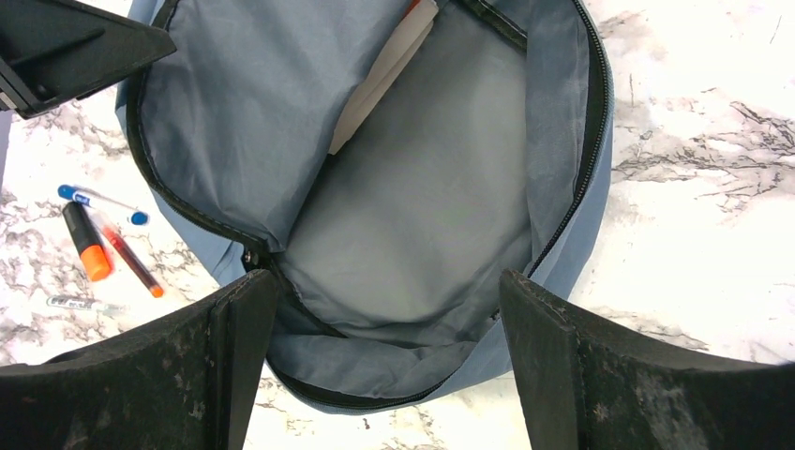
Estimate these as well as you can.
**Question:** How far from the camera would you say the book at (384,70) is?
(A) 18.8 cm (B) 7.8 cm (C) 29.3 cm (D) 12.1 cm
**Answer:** (C) 29.3 cm

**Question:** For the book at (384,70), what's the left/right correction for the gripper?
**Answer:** left by 0.5 cm

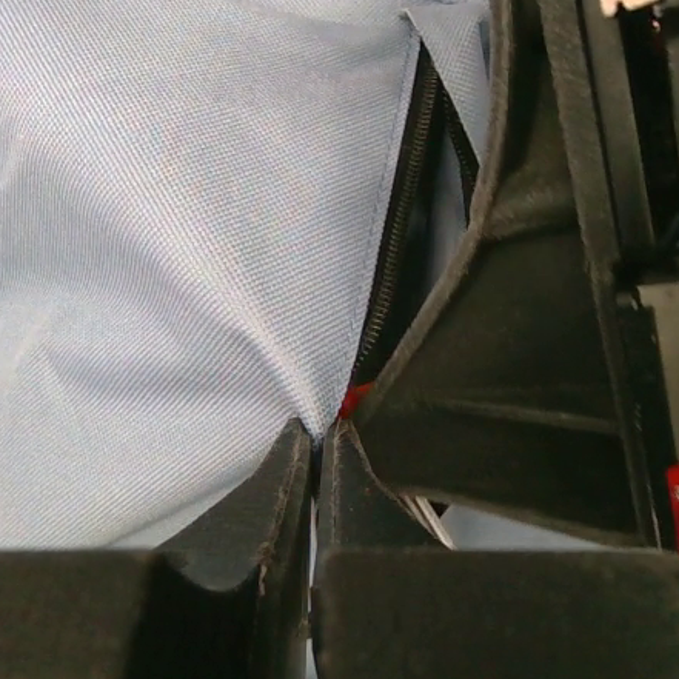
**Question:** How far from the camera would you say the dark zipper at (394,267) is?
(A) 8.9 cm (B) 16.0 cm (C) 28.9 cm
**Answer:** (B) 16.0 cm

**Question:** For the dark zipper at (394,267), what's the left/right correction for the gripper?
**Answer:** right by 1.7 cm

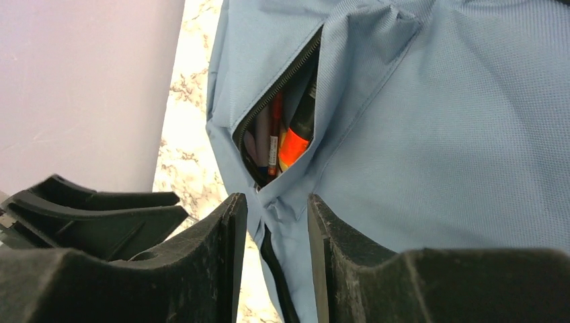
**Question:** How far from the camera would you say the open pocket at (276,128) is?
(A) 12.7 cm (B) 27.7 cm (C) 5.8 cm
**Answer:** (B) 27.7 cm

